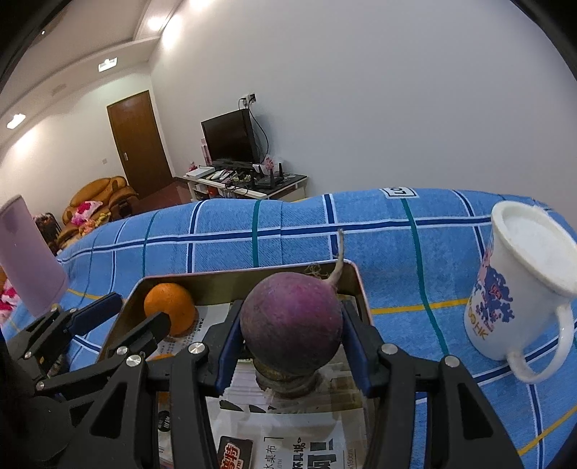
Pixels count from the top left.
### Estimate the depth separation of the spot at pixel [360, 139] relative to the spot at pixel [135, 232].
79.0 centimetres more distance.

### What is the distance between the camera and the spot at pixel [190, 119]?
Depth: 226.8 centimetres.

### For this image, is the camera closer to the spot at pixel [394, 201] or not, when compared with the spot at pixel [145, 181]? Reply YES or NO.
YES

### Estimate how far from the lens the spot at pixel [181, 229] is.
Close to 23.8 centimetres.

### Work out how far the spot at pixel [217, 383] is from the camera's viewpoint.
Approximately 6.2 centimetres.

